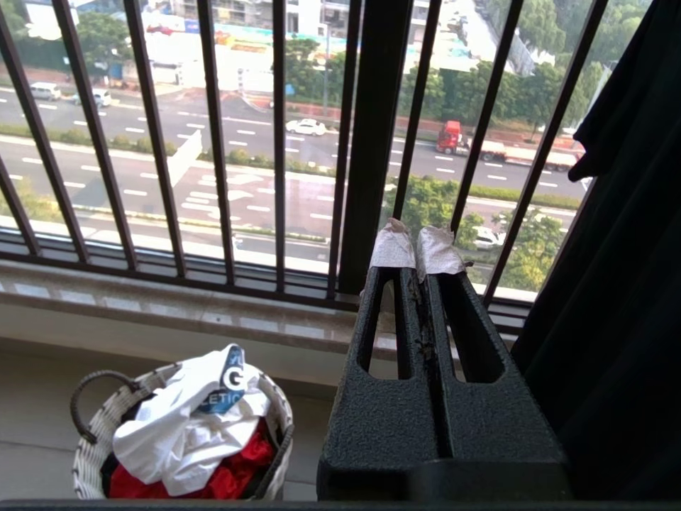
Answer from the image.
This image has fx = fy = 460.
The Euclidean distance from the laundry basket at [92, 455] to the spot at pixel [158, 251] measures 53.2 cm.
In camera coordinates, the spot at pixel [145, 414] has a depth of 82.3 cm.
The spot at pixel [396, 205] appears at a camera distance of 105.1 cm.
